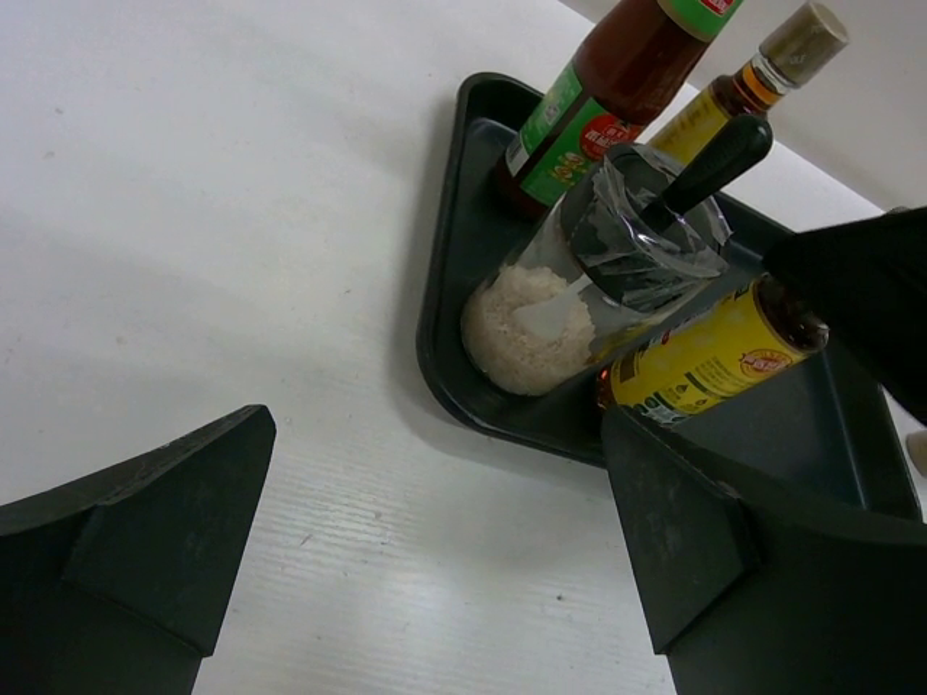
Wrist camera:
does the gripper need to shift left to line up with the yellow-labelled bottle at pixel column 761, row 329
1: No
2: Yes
1: No
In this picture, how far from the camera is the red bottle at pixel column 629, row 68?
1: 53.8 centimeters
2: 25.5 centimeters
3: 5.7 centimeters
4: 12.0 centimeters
2: 25.5 centimeters
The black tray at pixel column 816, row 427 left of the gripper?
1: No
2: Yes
1: No
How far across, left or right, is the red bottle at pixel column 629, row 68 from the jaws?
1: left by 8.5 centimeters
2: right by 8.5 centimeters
2: right by 8.5 centimeters
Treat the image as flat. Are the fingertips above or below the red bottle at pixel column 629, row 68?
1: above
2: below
2: below
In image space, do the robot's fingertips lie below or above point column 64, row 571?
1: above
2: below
1: above
